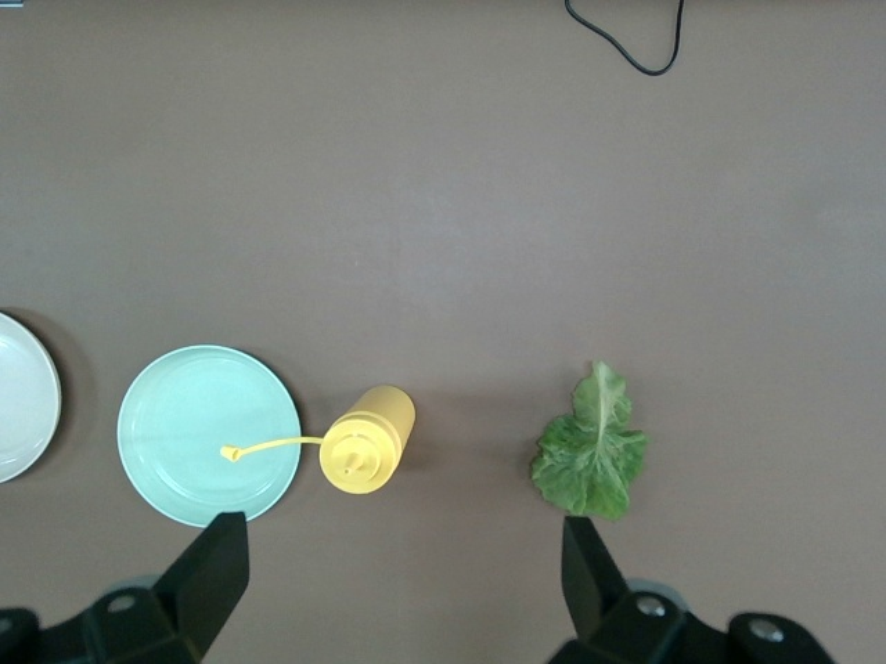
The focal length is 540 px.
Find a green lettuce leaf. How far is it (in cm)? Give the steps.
Location: (593, 451)
Endpoints: (547, 424), (642, 458)
Size in pixels = sqrt((642 - 547)**2 + (458 - 424)**2) = 101 px
Physical size ~ 10.8 cm
Distance = focal length * physical size / size in pixels = 540 * 10.8 / 101 = 57.7 cm
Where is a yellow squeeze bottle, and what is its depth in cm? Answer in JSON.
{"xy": [364, 440], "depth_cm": 41.2}
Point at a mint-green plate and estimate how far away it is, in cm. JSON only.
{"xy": [209, 435], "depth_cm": 58.6}
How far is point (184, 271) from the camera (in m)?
0.582
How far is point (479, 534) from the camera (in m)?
0.594
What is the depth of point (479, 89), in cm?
56.4
